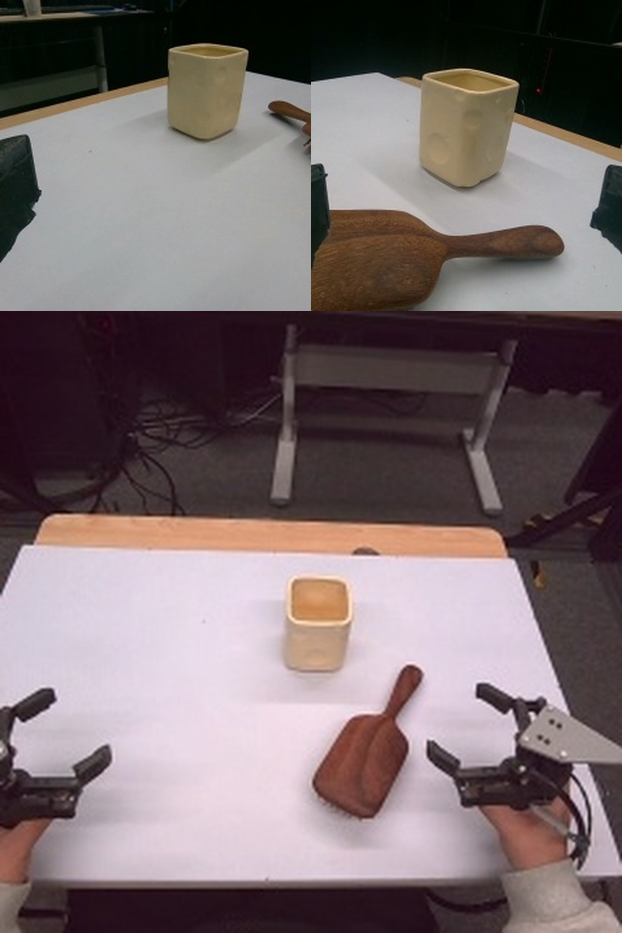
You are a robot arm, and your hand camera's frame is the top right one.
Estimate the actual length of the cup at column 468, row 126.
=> 13.7 centimeters.
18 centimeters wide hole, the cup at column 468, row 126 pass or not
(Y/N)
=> Y.
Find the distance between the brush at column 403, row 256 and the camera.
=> 17.5 centimeters.
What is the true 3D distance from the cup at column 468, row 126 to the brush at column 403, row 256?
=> 13.7 centimeters.
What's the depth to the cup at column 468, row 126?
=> 26.5 centimeters.
